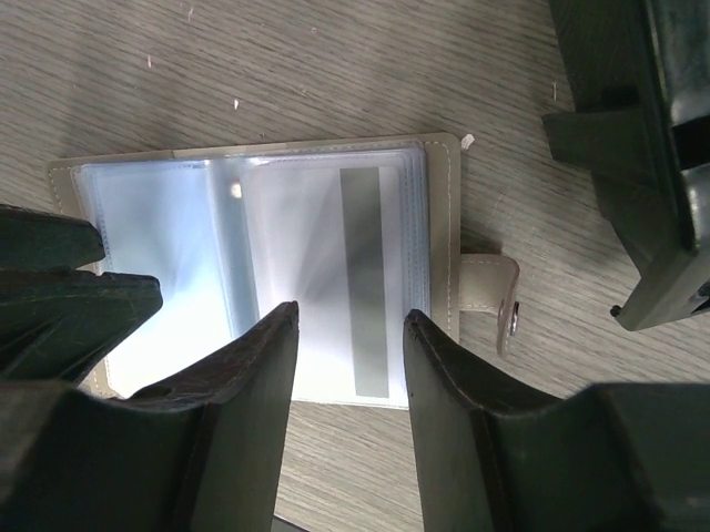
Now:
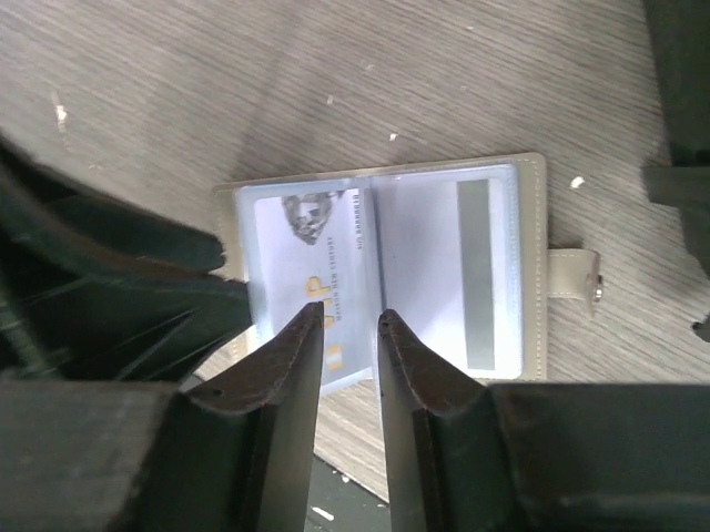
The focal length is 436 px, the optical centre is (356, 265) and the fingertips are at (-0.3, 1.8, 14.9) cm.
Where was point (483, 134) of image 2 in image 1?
[345, 90]
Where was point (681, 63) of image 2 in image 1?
out of view
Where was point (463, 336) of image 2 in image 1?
[350, 361]
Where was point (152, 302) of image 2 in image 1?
out of view
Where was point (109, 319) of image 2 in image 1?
out of view
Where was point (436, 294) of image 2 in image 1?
[317, 312]
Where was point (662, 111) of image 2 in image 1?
[558, 40]
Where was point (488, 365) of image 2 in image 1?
[382, 392]
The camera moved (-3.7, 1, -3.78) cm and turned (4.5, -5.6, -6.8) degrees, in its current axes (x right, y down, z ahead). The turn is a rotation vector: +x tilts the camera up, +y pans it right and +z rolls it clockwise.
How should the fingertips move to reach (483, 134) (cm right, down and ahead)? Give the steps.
Match in image 1: (345, 90)
Lens distortion: small
With the camera's turn undone = (345, 90) rotated by (-4.5, 5.6, 6.8) degrees = (406, 130)
Shift in x = 406 - 483 = -77 px
Pixels from centre = 406 - 356 = 50 px
Depth = (focal length * move right - pixels from centre * move ahead) / shift = (436 * (-3.7) - 50 * (-3.78)) / (-77) = (-1613.2 - (-189)) / (-77) = -1424.2 / (-77) = 18.5 cm
Right of the camera = (x - centre x) * depth / focal length = (483 - 356) * 18.5 / 436 = 5.4 cm
Down from the camera = (y - centre y) * depth / focal length = (134 - 265) * 18.5 / 436 = -5.6 cm
From the fingertips = (right, down, depth) - fingertips = (5.4, -5.6, 18.5) - (-0.3, 1.8, 14.9) = (5.7, -7.4, 3.6) cm
Is that point where the fingertips would close? no
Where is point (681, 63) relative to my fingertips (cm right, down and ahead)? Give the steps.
Match in image 1: out of view, so can't triangulate
Estimated depth ~ 13.7 cm
Right of the camera = (x - centre x) * depth / focal length = (681 - 356) * 13.7 / 436 = 10.2 cm
Down from the camera = (y - centre y) * depth / focal length = (63 - 265) * 13.7 / 436 = -6.3 cm
From the fingertips = (right, down, depth) - fingertips = (10.2, -6.3, 13.7) - (-0.3, 1.8, 14.9) = (10.5, -8.1, -1.2) cm
Is that point where the fingertips would close? no
